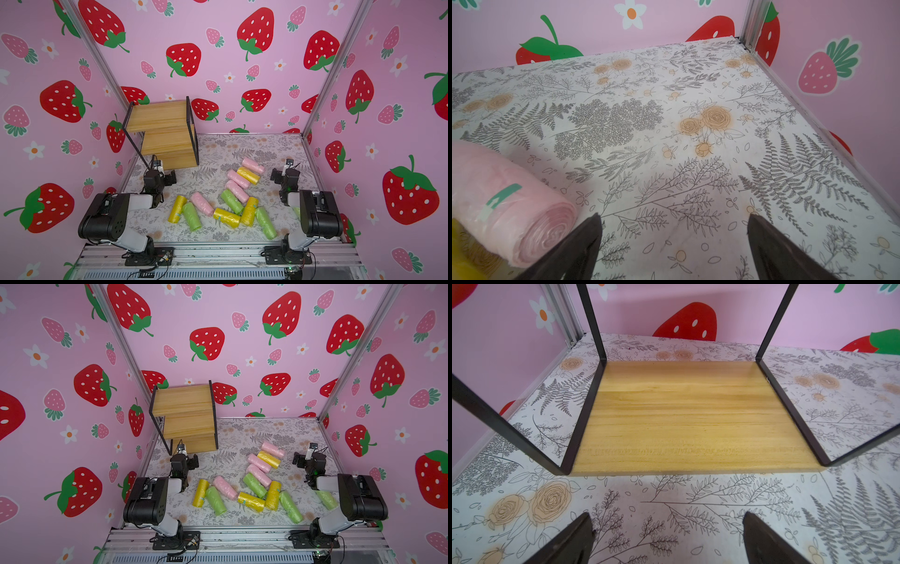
> Q: lateral offset of the pink roll near (512,206) from the end effector's fingertips. I need it in inches.
Best guess: 5.0 inches to the left.
> What advance is still needed to bring the fingertips level with the pink roll near (512,206) in inches?
1.0 inches ahead.
